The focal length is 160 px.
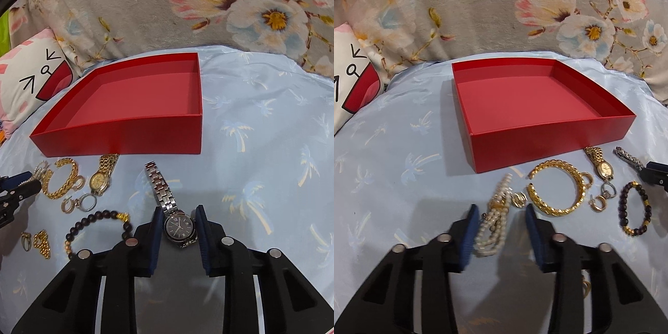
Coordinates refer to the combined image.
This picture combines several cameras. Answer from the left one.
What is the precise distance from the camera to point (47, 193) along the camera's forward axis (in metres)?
0.16

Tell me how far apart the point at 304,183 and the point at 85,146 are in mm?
251

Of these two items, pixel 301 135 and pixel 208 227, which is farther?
pixel 301 135

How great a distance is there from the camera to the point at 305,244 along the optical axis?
8.5cm

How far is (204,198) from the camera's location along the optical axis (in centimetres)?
13.3

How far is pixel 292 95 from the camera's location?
20.1cm

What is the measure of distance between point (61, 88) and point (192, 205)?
0.63 meters

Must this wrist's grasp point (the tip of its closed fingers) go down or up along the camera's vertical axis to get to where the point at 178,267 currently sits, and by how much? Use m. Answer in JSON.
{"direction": "down", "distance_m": 0.033}

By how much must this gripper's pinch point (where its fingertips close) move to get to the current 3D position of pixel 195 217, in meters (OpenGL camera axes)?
(0.010, 0.003, 0.013)

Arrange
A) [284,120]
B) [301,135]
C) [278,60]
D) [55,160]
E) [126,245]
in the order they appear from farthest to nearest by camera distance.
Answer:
[278,60]
[55,160]
[284,120]
[301,135]
[126,245]

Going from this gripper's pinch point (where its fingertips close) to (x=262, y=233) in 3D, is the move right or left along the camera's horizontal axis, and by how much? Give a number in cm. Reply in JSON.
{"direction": "right", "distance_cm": 6.5}

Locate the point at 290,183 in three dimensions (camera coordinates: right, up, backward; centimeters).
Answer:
(12.3, -1.5, -12.4)

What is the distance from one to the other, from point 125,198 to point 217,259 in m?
0.10

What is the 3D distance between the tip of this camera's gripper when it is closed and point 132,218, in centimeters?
4.2

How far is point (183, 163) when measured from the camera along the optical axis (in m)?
0.16

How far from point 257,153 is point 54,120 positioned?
30.9 cm

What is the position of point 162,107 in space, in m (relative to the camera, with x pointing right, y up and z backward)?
(-0.008, 0.090, -0.227)

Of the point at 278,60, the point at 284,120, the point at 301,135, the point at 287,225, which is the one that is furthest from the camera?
the point at 278,60

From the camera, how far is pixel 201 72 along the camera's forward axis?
0.29 metres

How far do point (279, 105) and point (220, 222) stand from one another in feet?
0.69

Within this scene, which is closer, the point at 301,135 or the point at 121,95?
the point at 301,135

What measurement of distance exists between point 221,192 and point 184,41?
17.31 inches

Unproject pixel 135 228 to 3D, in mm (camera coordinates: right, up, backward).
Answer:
(-28, -51, -125)

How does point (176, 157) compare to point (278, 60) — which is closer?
point (176, 157)

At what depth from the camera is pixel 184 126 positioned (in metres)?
0.14

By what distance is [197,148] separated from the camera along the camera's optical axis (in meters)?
0.15

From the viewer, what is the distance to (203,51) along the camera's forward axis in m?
0.33
